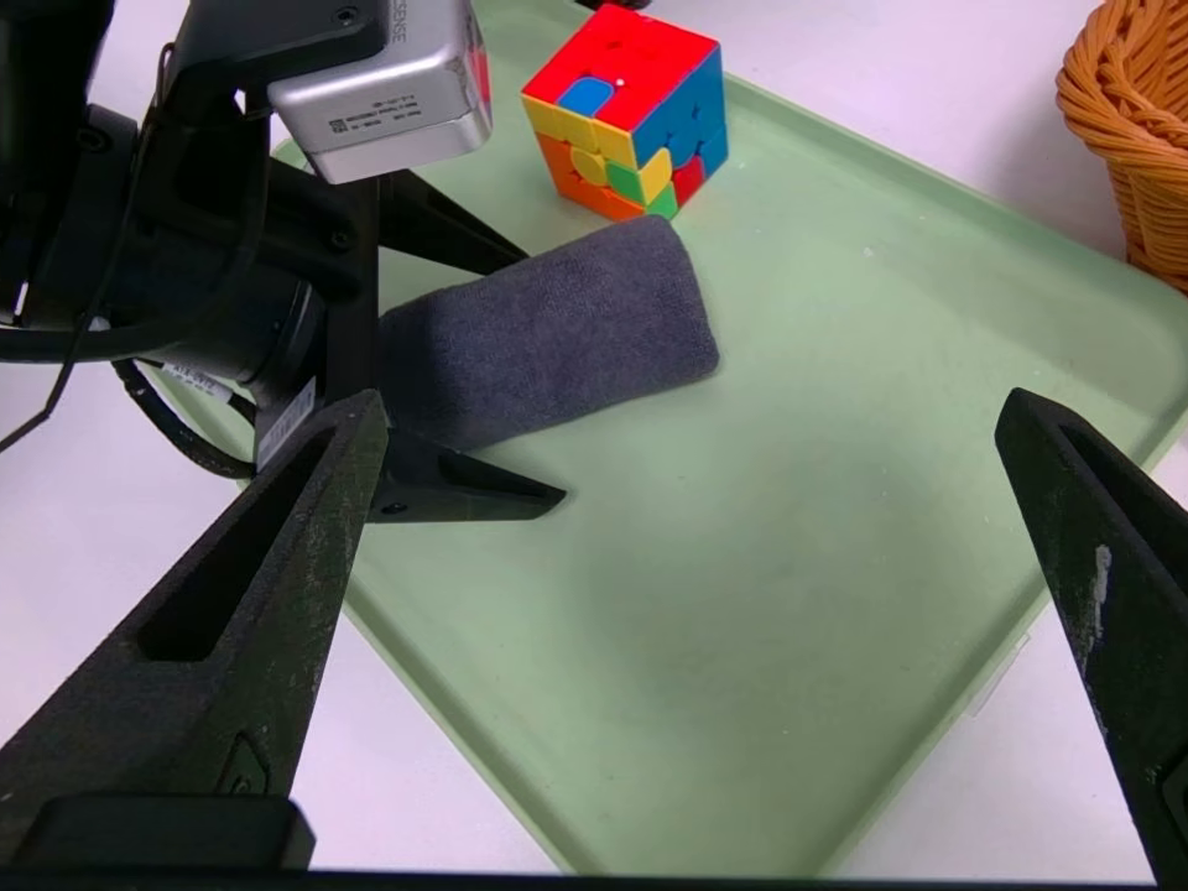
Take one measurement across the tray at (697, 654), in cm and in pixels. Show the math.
Real size ≈ 27.1 cm
Edges: (513, 808), (996, 205)
Apparent size = sqrt((996 - 513)^2 + (808 - 205)^2) = 773 px
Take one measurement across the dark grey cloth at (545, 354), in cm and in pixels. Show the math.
Real size ≈ 5.8 cm
Edges: (516, 263), (566, 421)
Apparent size = sqrt((566 - 516)^2 + (421 - 263)^2) = 166 px
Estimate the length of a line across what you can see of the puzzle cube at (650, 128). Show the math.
Real size ≈ 7.6 cm
Edges: (563, 46), (705, 180)
Apparent size = sqrt((705 - 563)^2 + (180 - 46)^2) = 195 px
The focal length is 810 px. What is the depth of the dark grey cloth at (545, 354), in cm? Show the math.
Distance from the camera = focal length * real size / apparent size = 810 * 5.8 / 166 = 28.3 cm
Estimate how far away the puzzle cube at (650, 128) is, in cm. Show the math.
Distance from the camera = focal length * real size / apparent size = 810 * 7.6 / 195 = 31.6 cm
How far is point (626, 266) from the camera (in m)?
0.269
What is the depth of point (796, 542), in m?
0.262
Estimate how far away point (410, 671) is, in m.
0.265
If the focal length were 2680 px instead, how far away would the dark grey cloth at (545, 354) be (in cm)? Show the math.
Distance from the camera = focal length * real size / apparent size = 2680 * 5.8 / 166 = 93.6 cm
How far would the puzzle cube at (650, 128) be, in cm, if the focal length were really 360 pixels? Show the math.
Distance from the camera = focal length * real size / apparent size = 360 * 7.6 / 195 = 14.0 cm
